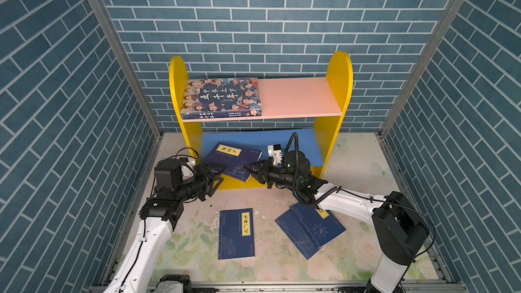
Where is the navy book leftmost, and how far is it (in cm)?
(236, 240), 86.8 cm
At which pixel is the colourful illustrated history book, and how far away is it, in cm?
(204, 98), 73.1 cm
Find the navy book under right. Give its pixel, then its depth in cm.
(289, 221), 92.1 cm
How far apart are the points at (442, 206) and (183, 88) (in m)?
1.015
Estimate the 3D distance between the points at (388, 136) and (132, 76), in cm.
127.5
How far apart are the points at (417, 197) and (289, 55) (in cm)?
81.1
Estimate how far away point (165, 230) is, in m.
0.526
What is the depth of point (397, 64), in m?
0.994
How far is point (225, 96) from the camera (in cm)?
74.1
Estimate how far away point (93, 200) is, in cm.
80.0
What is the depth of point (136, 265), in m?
0.446
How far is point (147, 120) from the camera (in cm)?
118.7
